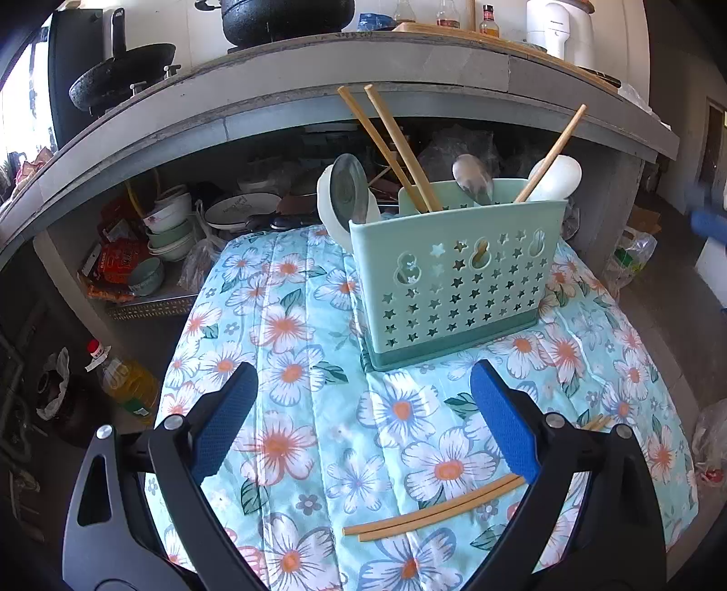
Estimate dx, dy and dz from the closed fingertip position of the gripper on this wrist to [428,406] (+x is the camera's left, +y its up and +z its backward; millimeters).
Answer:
(-50, -58, -74)

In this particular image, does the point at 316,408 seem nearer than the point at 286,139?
Yes

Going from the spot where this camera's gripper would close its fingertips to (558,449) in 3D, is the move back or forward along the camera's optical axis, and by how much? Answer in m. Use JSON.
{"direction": "back", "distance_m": 0.078}

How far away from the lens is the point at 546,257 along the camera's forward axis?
20.6 cm

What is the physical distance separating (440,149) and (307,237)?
341mm

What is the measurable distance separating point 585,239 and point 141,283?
3.513ft

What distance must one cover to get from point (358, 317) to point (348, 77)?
261 mm

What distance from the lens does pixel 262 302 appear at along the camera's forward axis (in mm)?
301

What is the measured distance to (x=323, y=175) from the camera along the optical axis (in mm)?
178

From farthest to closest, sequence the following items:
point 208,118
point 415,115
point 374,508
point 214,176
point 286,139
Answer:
point 214,176, point 286,139, point 415,115, point 208,118, point 374,508

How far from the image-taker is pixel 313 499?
0.155 m

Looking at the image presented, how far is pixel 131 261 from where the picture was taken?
1.800ft

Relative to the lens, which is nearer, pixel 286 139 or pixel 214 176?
pixel 286 139

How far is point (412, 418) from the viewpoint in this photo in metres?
0.199

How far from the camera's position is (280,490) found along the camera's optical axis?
156 mm

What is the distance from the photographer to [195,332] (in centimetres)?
27.2

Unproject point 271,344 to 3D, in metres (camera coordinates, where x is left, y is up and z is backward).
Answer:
(0.091, -0.054, -0.257)

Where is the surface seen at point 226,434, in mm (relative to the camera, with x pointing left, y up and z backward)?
(47, -49, -76)

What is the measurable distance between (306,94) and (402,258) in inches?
8.82

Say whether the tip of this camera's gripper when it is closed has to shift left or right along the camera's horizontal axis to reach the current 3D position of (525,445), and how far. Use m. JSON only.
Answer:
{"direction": "right", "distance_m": 0.046}

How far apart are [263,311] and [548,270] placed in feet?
0.956

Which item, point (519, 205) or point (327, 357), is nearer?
point (519, 205)

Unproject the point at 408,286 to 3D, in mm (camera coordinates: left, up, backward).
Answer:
(-30, 2, -192)

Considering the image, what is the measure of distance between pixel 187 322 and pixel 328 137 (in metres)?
0.547

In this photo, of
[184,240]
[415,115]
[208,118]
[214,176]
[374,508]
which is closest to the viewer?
[374,508]

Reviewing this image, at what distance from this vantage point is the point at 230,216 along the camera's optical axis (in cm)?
60.5

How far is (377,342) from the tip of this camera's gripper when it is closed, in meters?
0.093
